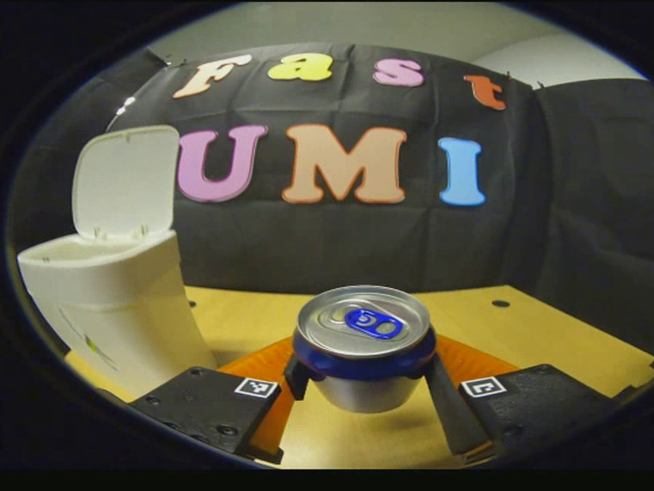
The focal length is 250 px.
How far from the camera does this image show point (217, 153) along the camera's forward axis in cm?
64.9

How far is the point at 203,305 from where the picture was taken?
616 millimetres

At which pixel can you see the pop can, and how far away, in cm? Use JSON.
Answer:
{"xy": [363, 350], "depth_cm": 9.0}

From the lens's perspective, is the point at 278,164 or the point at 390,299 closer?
the point at 390,299

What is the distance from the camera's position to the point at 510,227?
633mm

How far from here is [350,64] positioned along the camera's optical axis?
1.992 feet

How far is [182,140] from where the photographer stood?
2.078 feet

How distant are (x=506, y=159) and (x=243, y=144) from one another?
0.85m

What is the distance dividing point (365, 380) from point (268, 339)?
1.457 feet

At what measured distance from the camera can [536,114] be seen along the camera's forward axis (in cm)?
52.8

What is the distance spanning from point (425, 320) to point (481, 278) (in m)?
0.78

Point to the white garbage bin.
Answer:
(118, 305)

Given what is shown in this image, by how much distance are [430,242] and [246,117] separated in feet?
2.42

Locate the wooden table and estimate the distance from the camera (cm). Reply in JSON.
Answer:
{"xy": [537, 334], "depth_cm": 38.2}

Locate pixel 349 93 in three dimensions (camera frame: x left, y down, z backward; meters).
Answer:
(-0.048, -0.542, -0.615)

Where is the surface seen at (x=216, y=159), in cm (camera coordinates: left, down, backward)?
(35.8, -29.3, -65.4)

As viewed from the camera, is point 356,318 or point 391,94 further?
point 391,94

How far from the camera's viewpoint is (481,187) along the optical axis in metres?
0.62

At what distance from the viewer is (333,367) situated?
0.09 m
